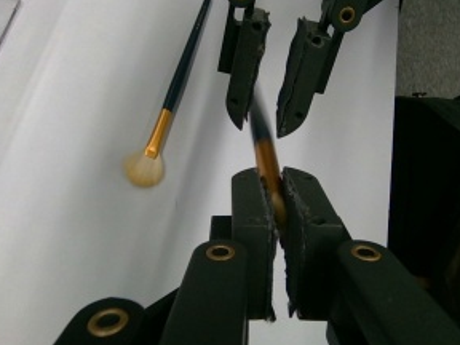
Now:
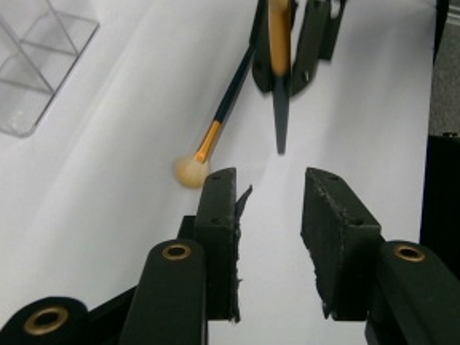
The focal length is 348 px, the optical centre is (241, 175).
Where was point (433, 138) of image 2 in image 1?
[402, 99]
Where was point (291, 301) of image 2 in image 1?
hidden
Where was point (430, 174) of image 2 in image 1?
[400, 140]
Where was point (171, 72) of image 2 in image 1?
[111, 54]
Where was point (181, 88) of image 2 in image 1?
[123, 72]
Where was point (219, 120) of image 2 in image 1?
[169, 108]
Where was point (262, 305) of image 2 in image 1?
hidden
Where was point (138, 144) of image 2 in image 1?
[80, 142]
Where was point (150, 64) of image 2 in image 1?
[86, 46]
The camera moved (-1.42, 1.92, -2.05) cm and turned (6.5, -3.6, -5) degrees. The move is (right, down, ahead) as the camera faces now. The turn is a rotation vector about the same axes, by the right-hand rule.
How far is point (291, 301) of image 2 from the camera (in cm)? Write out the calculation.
Match in image 1: hidden, so can't triangulate
Depth by eye ≈ 22.1 cm
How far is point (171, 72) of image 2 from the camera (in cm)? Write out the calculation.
Match in image 1: (111, 54)
Lens distortion: small
Without the rotation = (111, 54) rotated by (-6.5, 3.6, 5) degrees = (148, 89)
Parallax in x = 148 - 171 = -23 px
Pixels from centre = 148 - 241 = -93 px
Depth = (focal length * move right - pixels from centre * move ahead) / parallax = (348 * (-1.42) - (-93) * (-2.05)) / (-23) = (-494.16 - 190.65) / (-23) = -684.81 / (-23) = 29.8 cm
